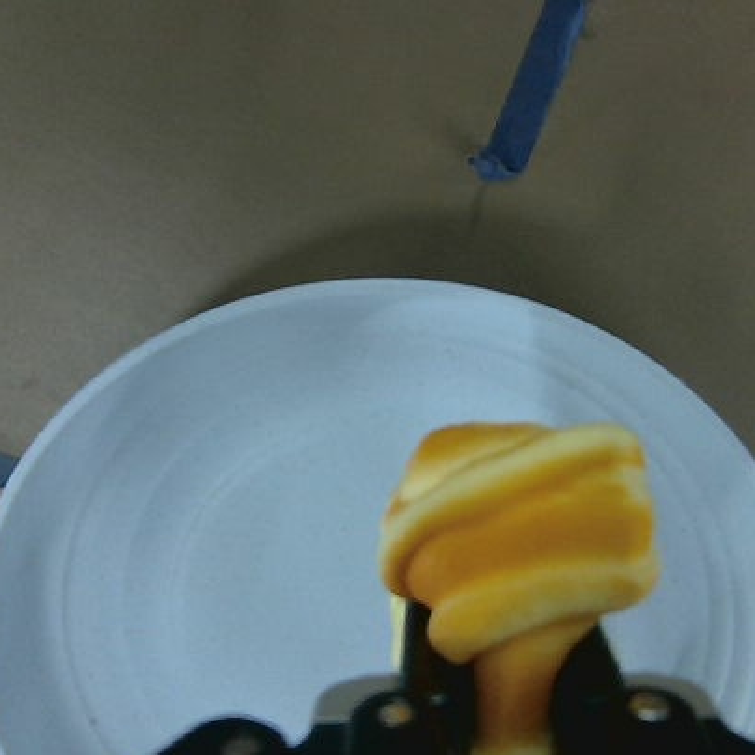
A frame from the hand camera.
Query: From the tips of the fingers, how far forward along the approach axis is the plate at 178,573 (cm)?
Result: 6.5 cm.
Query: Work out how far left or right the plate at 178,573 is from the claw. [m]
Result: Left by 0.078 m.
